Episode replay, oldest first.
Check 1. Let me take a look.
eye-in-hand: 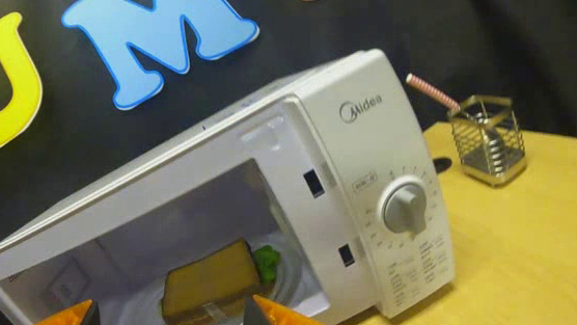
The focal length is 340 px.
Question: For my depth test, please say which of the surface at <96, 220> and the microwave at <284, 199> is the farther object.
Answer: the microwave at <284, 199>

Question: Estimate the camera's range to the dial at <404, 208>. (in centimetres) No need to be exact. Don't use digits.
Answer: twenty-three centimetres

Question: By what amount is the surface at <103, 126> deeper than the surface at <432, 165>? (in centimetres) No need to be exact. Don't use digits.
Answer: thirty-four centimetres

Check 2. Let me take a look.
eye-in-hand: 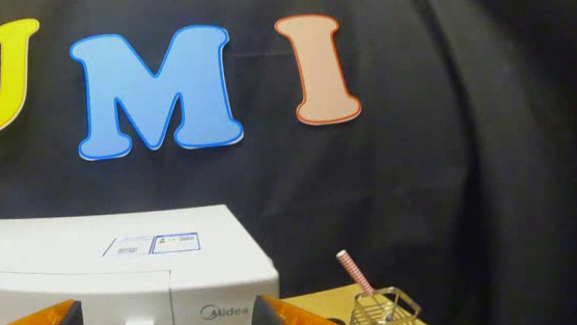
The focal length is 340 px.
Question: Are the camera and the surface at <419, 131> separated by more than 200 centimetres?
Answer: nope

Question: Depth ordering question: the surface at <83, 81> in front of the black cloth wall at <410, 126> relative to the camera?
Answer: yep

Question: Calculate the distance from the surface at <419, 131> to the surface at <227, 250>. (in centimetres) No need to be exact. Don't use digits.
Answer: sixty centimetres

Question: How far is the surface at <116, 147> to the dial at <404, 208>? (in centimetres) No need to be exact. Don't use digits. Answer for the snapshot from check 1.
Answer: fifty-five centimetres

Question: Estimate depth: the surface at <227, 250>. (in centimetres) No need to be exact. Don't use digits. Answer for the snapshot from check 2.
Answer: twenty-six centimetres

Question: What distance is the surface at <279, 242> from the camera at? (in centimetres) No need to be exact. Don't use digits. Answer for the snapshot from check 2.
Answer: sixty-eight centimetres

